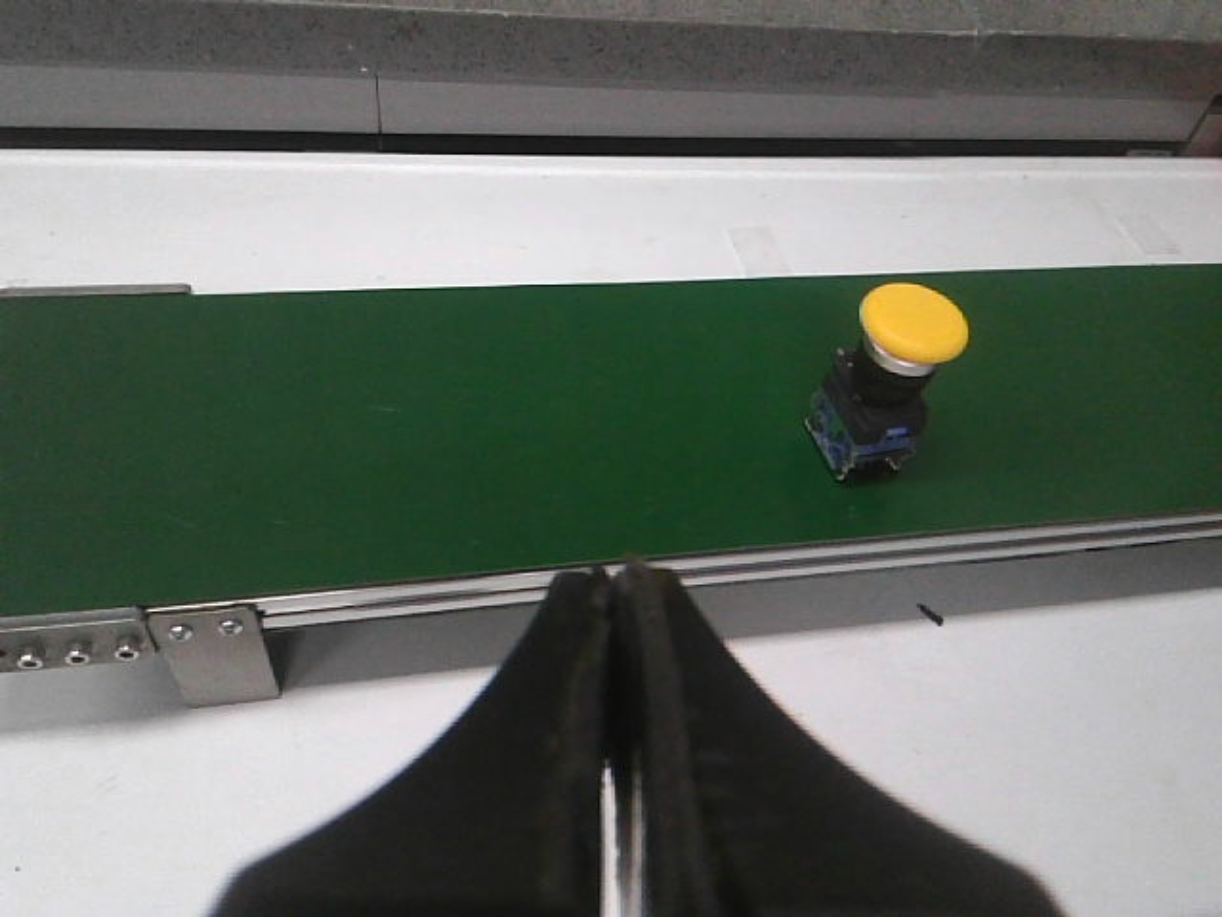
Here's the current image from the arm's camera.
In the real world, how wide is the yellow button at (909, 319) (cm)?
3.5
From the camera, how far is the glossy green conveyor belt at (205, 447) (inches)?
13.7
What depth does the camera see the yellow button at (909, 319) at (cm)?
32.3
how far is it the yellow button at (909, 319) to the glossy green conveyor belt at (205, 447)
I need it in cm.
25.8
